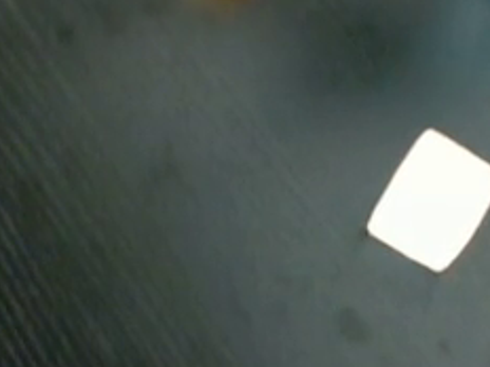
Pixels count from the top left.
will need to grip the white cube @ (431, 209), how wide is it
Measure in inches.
1.4 inches
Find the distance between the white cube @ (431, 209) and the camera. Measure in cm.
46.0 centimeters
